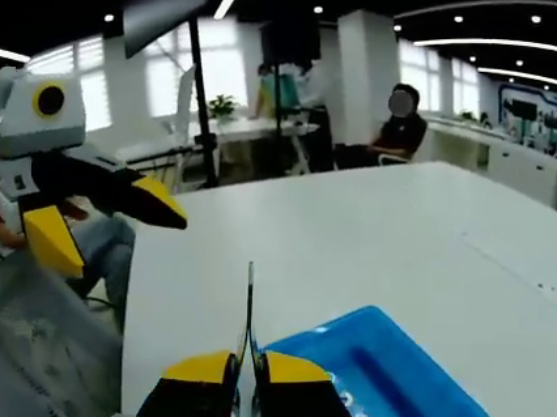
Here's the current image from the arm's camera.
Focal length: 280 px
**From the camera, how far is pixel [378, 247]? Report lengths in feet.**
1.4

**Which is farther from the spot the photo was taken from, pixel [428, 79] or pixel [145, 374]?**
pixel [428, 79]

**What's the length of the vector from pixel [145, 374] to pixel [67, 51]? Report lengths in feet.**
14.8

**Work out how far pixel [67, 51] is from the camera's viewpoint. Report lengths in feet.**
8.7

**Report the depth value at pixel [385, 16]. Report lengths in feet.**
9.9

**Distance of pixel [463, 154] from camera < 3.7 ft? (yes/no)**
no

